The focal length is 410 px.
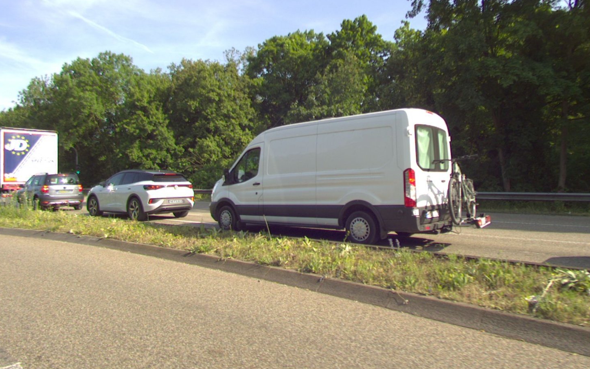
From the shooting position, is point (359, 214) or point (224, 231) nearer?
point (359, 214)

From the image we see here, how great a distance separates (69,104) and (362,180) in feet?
142

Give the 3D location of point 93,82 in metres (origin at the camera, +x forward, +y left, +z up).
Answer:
(43.91, 21.55, 10.56)

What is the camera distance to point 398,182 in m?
6.76

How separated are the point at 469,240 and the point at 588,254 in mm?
2069

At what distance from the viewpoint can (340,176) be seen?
752cm

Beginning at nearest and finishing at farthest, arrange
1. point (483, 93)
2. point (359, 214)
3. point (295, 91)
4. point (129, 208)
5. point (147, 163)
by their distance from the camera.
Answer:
point (359, 214) → point (129, 208) → point (483, 93) → point (147, 163) → point (295, 91)

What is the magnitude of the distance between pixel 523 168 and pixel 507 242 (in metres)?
13.7

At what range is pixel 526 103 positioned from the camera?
63.1 ft

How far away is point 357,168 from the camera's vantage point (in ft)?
23.9

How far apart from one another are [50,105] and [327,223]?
56.0 meters

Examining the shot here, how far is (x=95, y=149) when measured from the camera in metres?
52.7

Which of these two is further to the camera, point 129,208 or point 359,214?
point 129,208

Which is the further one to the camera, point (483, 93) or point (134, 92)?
point (134, 92)

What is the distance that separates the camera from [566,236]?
27.6 ft

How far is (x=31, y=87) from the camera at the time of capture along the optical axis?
56382 mm

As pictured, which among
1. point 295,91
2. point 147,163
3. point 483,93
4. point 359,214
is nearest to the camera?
point 359,214

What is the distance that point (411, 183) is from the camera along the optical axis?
22.0 ft

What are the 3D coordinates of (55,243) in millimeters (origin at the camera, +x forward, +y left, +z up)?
(9645, 5536, -1317)

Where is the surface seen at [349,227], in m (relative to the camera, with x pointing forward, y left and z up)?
(7.33, -1.00, -0.75)

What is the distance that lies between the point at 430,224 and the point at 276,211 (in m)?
3.17

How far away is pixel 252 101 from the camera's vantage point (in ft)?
154

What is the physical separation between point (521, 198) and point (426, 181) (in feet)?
35.1
